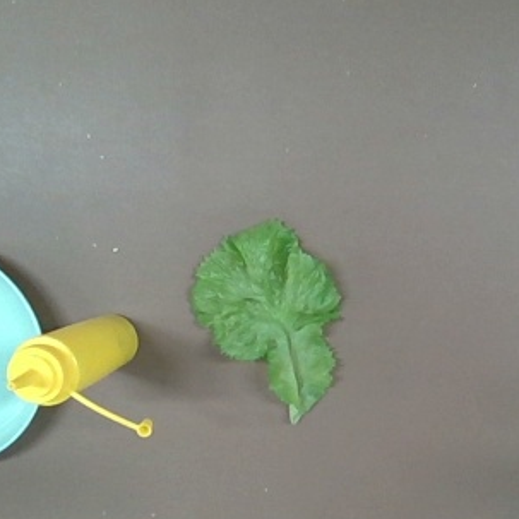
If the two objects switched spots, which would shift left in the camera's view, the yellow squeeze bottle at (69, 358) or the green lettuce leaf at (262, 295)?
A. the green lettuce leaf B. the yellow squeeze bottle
A

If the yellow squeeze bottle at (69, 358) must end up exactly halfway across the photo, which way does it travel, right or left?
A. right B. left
A

